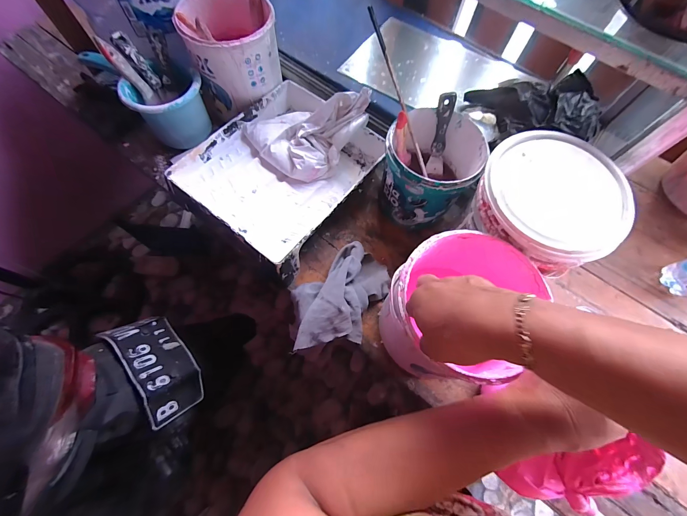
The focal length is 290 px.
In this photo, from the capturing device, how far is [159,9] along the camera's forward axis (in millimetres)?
537

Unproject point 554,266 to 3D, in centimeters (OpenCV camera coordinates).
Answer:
(27.7, 1.1, 38.2)

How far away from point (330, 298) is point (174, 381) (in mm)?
367

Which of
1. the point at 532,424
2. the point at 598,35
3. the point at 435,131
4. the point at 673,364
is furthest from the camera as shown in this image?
the point at 435,131

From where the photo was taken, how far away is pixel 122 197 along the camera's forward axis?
3.937ft

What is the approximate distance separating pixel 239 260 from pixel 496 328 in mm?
1122

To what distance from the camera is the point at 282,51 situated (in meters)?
0.70

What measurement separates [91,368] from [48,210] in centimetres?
89.8

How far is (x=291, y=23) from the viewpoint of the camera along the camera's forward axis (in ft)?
2.51

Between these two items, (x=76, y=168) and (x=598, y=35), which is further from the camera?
(x=76, y=168)

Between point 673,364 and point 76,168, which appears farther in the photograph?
point 76,168

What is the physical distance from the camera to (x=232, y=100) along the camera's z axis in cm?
60.6

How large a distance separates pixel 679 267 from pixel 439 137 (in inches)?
19.59

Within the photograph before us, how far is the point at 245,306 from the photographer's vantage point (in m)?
1.18

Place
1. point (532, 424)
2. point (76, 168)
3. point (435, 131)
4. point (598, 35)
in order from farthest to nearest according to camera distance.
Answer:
point (76, 168) → point (435, 131) → point (598, 35) → point (532, 424)

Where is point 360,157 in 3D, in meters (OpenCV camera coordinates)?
(0.037, -0.223, 0.644)

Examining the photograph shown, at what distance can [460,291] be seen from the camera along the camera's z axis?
0.25m

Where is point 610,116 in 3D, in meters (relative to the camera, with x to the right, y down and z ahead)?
(0.594, -0.313, 0.647)

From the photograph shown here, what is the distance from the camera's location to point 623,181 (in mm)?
368

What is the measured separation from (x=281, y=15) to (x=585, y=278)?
947 mm

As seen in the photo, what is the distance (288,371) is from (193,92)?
36.20 inches

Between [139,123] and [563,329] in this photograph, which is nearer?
[563,329]

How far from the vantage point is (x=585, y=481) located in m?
0.36
